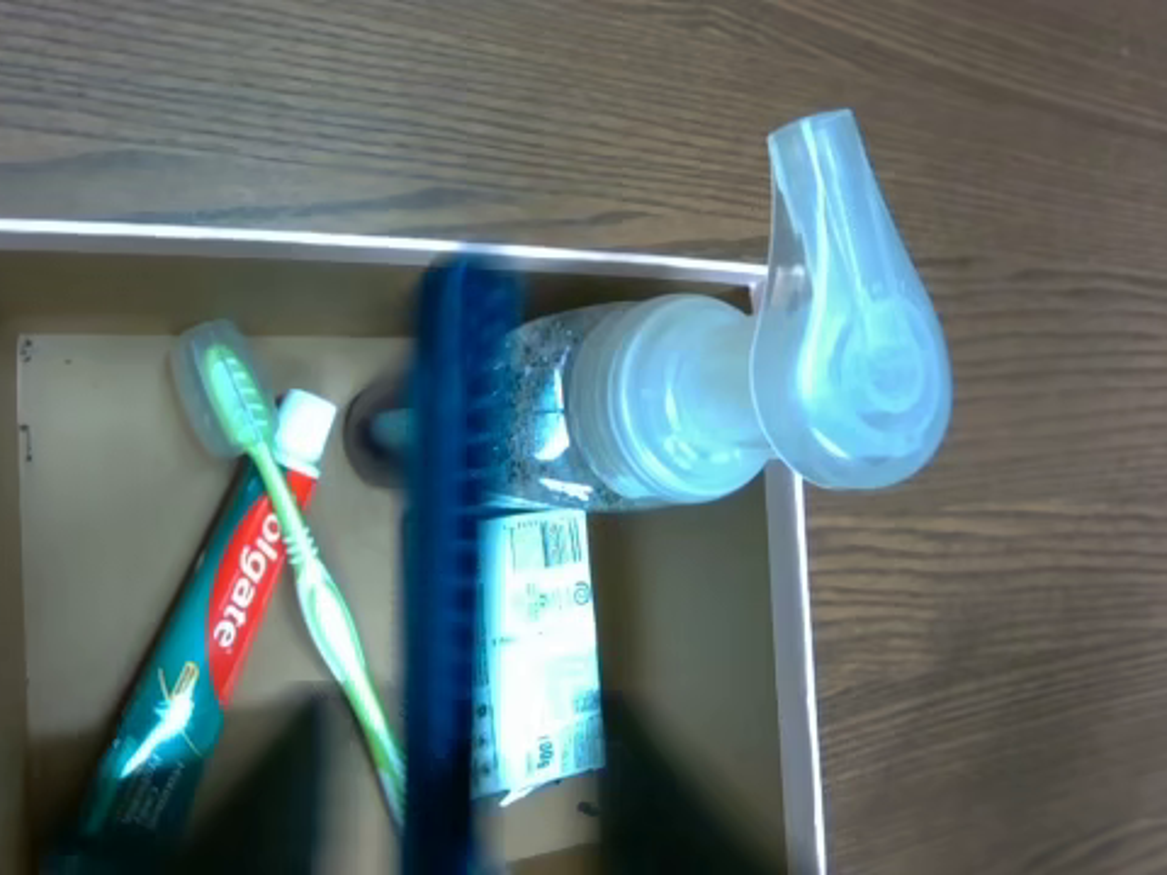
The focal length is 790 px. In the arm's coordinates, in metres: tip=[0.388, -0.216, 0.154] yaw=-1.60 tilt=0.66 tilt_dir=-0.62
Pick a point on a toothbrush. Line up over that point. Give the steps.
Toothbrush: at (237, 399)
Going straight down, the gripper lands at: (268, 590)
Error right in the image ≈ -0.012 m
Error up in the image ≈ 0.052 m
Image right, in the arm's axes = (cos(yaw), sin(yaw)) = (cos(-1.60), sin(-1.60)) = (-0.029, -1.000)
Image up, in the arm's axes = (-sin(yaw), cos(yaw)) = (1.000, -0.029)
Move = error right * image right + error up * image up = -0.012 * (-0.029, -1.000) + 0.052 * (1.000, -0.029) = (0.052, 0.010) m
Goal = tip + move = (0.388, -0.216) + (0.052, 0.010) = (0.440, -0.206) m
Length of the move = sqrt(0.052^2 + 0.010^2) = 0.053 m
Lined up already (within 0.02 m)? 0.053 >= 0.02, so no
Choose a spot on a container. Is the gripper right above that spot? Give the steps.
Container: at (69, 484)
Going straight down, the gripper lands at: (268, 590)
Error right in the image ≈ -0.053 m
Error up in the image ≈ 0.029 m
Image right, in the arm's axes = (cos(yaw), sin(yaw)) = (cos(-1.60), sin(-1.60)) = (-0.029, -1.000)
Image up, in the arm's axes = (-sin(yaw), cos(yaw)) = (1.000, -0.029)
Move = error right * image right + error up * image up = -0.053 * (-0.029, -1.000) + 0.029 * (1.000, -0.029) = (0.031, 0.052) m
Goal = tip + move = (0.388, -0.216) + (0.031, 0.052) = (0.419, -0.164) m
Length of the move = sqrt(0.031^2 + 0.052^2) = 0.061 m
Lined up (within 0.02 m)? 0.061 >= 0.02, so no
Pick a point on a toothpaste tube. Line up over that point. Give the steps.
Toothpaste tube: at (139, 798)
Going straight down, the gripper lands at: (268, 590)
Error right in the image ≈ -0.031 m
Error up in the image ≈ -0.055 m
Image right, in the arm's axes = (cos(yaw), sin(yaw)) = (cos(-1.60), sin(-1.60)) = (-0.029, -1.000)
Image up, in the arm's axes = (-sin(yaw), cos(yaw)) = (1.000, -0.029)
Move = error right * image right + error up * image up = -0.031 * (-0.029, -1.000) + (-0.055) * (1.000, -0.029) = (-0.054, 0.033) m
Goal = tip + move = (0.388, -0.216) + (-0.054, 0.033) = (0.334, -0.183) m
Length of the move = sqrt((-0.054)^2 + 0.033^2) = 0.063 m
Lined up already (within 0.02 m)? 0.063 >= 0.02, so no
